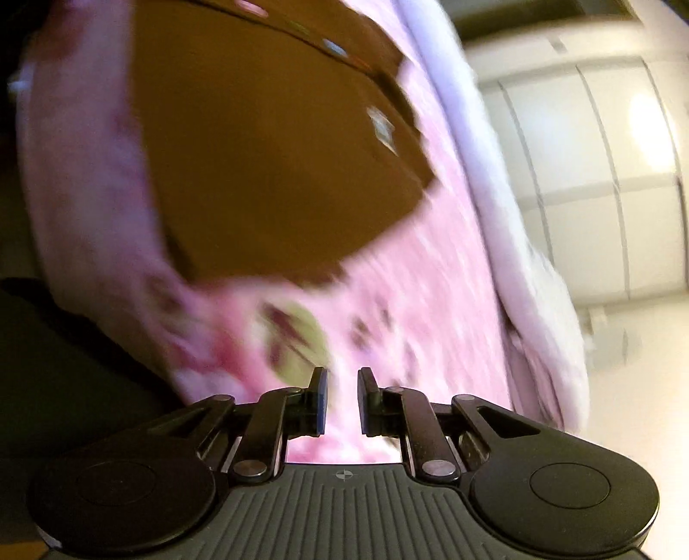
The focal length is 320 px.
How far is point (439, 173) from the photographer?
1.845ft

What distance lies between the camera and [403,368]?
0.27 metres

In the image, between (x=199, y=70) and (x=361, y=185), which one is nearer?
(x=199, y=70)

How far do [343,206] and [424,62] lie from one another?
0.76 m

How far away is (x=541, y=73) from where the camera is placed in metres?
1.29

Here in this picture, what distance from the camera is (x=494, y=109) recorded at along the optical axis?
60.24 inches

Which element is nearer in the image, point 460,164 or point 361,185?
point 361,185

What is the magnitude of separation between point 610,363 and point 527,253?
1.28 metres

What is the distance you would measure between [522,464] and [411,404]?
3.8 centimetres

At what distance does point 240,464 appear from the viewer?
5.7 cm

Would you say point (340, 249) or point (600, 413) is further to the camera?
point (600, 413)

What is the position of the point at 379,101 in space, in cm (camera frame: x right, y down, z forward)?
(4.2, -25.0, 35.4)

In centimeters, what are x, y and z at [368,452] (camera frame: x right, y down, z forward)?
(1.5, 10.5, 19.7)

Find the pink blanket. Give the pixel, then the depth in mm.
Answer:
(409,301), 308 mm

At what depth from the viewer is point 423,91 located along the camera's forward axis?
0.63 metres

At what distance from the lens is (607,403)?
46.39 inches

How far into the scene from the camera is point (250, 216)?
160 mm

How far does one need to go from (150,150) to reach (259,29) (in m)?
0.15
